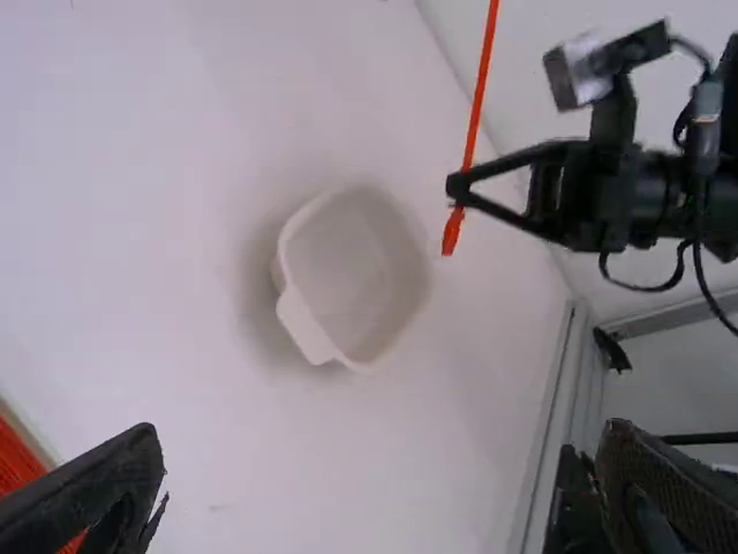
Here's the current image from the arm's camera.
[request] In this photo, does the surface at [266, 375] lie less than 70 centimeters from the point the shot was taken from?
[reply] Yep.
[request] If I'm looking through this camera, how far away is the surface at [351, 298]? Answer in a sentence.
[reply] In camera coordinates, the surface at [351, 298] has a depth of 42.8 centimeters.
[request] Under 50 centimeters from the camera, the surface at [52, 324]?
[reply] Yep.
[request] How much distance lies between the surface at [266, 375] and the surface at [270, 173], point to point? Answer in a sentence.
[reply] Measured in 3D, the distance from the surface at [266, 375] to the surface at [270, 173] is 18.3 centimeters.
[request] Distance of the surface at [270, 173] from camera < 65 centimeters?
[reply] Yep.
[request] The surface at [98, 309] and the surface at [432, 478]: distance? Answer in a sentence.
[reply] The real-world distance between the surface at [98, 309] and the surface at [432, 478] is approximately 32.6 centimeters.
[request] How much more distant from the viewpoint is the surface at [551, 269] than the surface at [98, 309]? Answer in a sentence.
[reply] The depth of the surface at [551, 269] exceeds that of the surface at [98, 309] by 65.8 centimeters.
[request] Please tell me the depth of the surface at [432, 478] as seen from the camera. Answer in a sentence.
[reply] Measured from the camera, the surface at [432, 478] is 43.3 centimeters away.
